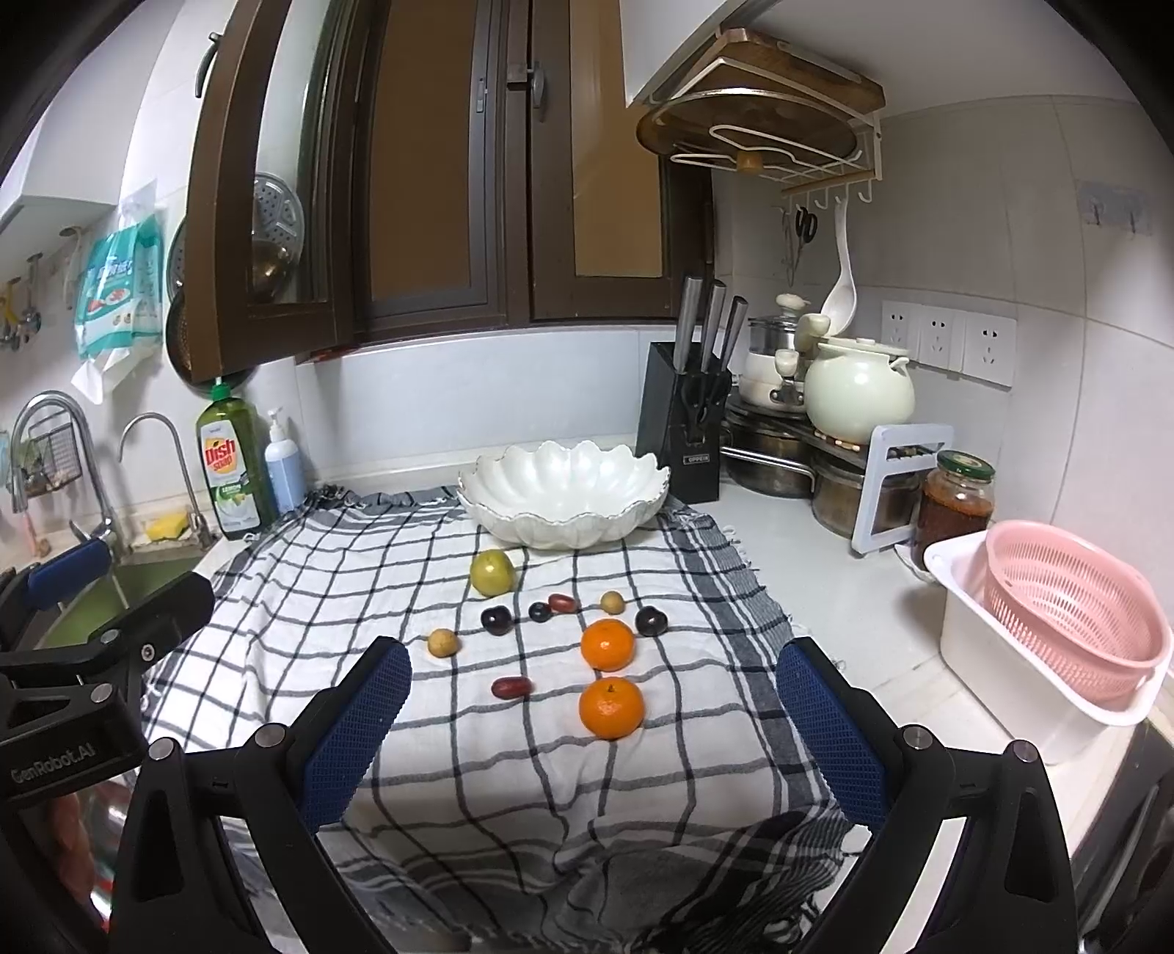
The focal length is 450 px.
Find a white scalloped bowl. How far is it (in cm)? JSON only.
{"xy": [563, 494], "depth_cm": 68.7}
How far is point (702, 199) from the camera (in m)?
0.72
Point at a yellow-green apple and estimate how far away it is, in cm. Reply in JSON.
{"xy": [492, 573], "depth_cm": 44.5}
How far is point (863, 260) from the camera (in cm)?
58.3
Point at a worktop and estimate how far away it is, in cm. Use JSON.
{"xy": [844, 588], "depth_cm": 45.3}
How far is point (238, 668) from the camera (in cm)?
32.6
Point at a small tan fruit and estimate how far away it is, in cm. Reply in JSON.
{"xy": [611, 602], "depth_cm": 42.9}
